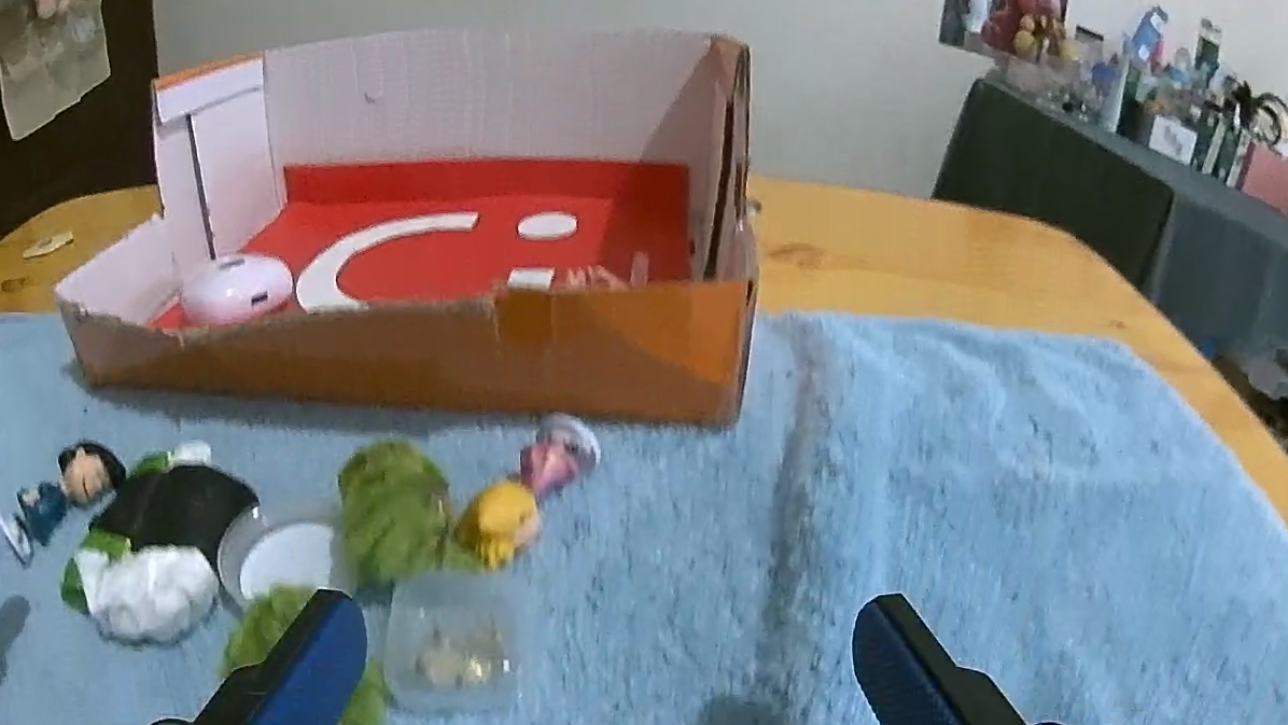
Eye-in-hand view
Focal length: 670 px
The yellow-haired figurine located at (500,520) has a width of 2.2 cm.
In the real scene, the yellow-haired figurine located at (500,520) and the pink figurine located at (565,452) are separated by 3.3 cm, point to point.
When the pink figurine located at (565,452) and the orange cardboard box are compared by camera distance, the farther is the orange cardboard box.
